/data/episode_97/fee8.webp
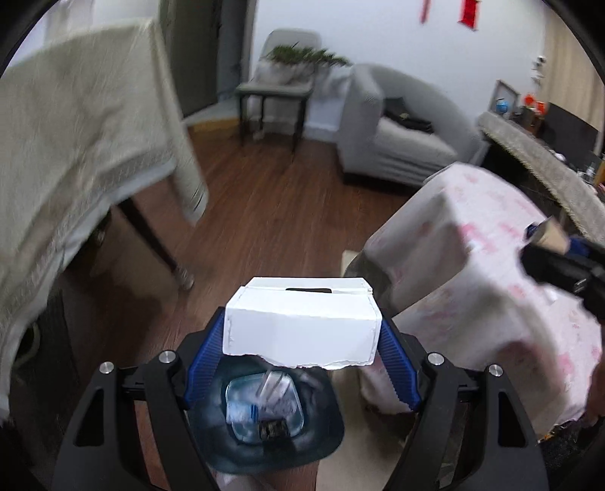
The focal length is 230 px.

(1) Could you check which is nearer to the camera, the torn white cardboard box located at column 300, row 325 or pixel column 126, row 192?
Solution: The torn white cardboard box located at column 300, row 325
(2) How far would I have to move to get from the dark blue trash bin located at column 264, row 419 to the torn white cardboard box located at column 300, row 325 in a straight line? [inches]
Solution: 20.4 inches
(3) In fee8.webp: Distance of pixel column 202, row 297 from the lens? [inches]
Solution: 26.4 inches
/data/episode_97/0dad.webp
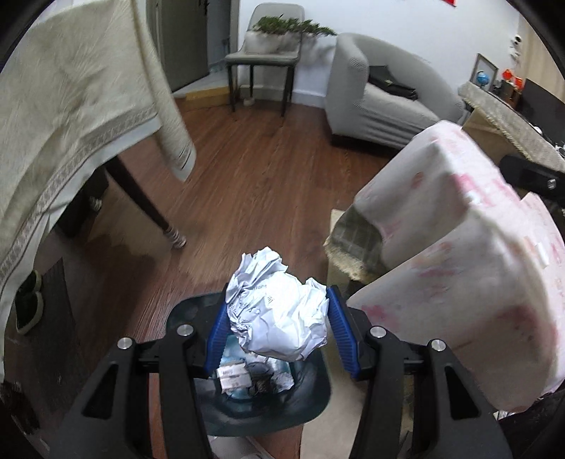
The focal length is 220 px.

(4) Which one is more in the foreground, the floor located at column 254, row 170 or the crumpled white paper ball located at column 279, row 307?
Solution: The crumpled white paper ball
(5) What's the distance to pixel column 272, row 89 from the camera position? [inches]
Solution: 54.3 inches
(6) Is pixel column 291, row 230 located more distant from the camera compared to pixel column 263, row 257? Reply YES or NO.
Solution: YES
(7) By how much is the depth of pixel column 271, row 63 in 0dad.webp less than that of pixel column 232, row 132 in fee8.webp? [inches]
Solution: 22.0 inches
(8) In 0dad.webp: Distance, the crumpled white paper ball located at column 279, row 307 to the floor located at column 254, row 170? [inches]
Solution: 35.0 inches
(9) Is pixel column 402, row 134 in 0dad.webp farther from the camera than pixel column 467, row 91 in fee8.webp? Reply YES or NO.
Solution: NO
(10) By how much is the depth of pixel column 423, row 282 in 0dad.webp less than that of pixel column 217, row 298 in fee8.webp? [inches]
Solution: 19.8 inches
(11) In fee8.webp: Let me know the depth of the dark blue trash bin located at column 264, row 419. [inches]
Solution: 17.6 inches
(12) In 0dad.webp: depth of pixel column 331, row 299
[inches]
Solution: 4.2 inches
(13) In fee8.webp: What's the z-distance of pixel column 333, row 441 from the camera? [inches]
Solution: 17.2 inches
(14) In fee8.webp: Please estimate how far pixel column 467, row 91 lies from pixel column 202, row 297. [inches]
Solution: 78.5 inches
